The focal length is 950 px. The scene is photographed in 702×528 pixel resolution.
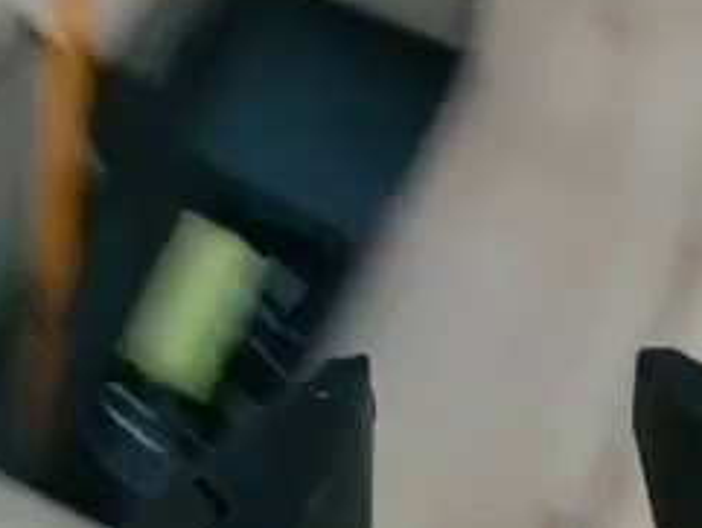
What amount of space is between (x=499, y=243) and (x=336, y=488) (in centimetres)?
25.8

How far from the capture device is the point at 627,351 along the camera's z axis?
12.53 inches

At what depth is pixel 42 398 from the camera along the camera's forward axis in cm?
31.1

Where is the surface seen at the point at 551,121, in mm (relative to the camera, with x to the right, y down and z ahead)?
(76, -54, 349)

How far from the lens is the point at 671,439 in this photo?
0.09 metres

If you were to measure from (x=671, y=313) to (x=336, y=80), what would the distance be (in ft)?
0.48

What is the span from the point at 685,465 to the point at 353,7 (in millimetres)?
301

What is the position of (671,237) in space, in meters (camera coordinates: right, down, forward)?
(0.115, -0.009, 0.333)

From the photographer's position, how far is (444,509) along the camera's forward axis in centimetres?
30.1

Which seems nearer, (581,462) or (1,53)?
(581,462)

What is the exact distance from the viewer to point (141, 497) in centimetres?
29.8

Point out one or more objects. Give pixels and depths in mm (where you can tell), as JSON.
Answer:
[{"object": "orange pencil", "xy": [62, 121]}, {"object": "organizer", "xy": [316, 91], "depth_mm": 350}]

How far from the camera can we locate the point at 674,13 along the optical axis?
36.5cm

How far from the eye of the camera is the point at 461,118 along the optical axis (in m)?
0.35

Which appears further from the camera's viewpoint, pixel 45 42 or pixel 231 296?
pixel 45 42

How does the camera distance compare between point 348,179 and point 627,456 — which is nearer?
point 627,456

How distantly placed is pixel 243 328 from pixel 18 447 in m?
0.08

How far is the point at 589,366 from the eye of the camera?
317 millimetres
